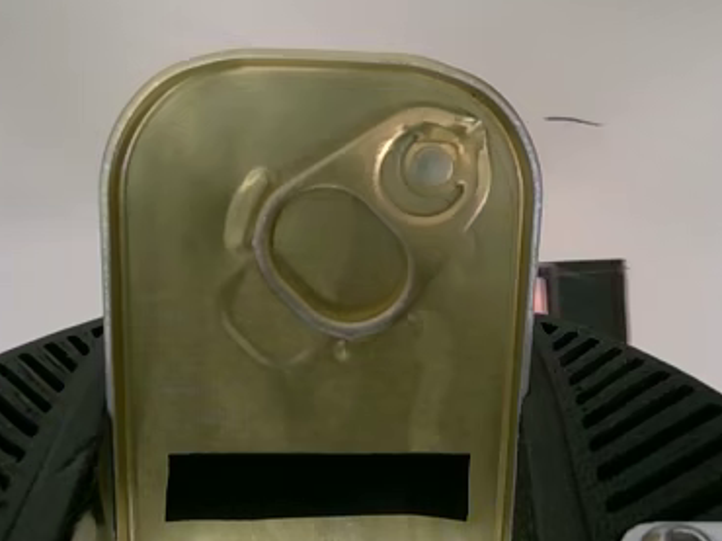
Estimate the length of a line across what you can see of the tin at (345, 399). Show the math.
Physical span ≈ 5.5 cm
Edges: (110, 399), (520, 399)
Apparent span = 520 - 110 = 410 px
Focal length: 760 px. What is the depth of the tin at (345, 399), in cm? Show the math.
Depth = focal length * physical span / apparent span = 760 * 5.5 / 410 = 10.2 cm
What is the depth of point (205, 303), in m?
0.10
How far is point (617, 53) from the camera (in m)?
0.30
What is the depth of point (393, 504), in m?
0.10
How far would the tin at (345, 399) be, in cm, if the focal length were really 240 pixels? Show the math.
Depth = focal length * physical span / apparent span = 240 * 5.5 / 410 = 3.2 cm
